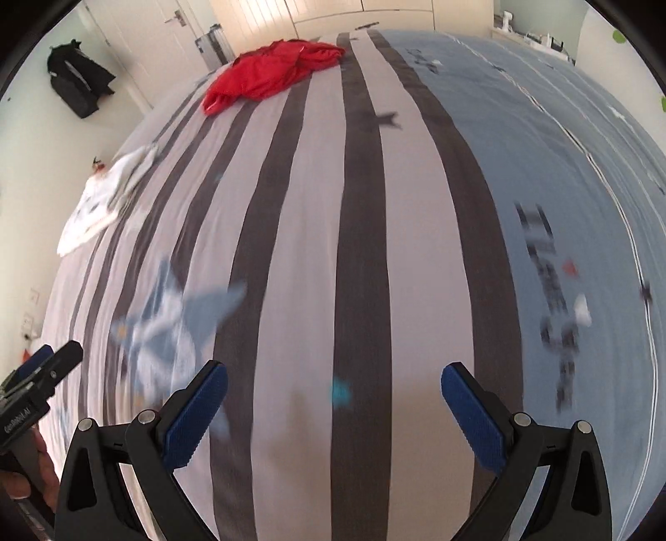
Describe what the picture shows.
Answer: A gripper with blue pads is above a bed with a striped gray and blue cover, with a red cloth and a white cloth lying on it and a dark garment hanging on the wall behind.
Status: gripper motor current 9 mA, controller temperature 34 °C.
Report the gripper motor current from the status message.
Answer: 9 mA
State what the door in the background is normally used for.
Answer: It is used to enter, leave or close off a room.
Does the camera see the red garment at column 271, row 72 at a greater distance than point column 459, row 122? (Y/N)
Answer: Y.
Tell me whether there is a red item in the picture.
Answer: Yes, a crumpled red cloth is in view.
